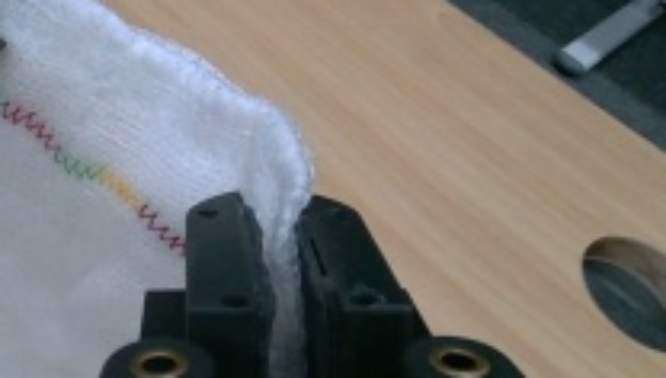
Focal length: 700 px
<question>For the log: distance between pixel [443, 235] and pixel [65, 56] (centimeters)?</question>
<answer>About 18.4 cm</answer>
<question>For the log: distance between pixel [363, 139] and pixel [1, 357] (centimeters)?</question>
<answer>About 16.2 cm</answer>
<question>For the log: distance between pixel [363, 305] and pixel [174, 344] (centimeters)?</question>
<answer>About 2.1 cm</answer>
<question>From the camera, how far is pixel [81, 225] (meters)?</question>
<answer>About 0.109 m</answer>
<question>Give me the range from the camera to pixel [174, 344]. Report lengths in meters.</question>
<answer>About 0.067 m</answer>
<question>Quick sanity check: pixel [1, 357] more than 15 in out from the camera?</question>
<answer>Nope</answer>
